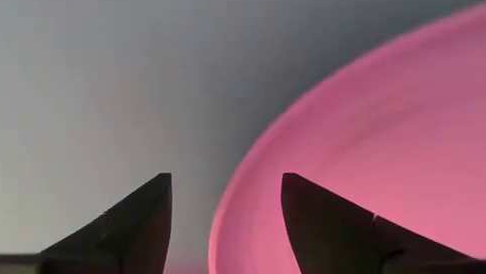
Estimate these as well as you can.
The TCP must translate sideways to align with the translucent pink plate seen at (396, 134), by 5.8 cm to the right.
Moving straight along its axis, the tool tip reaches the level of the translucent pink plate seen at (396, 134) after 0.7 cm.
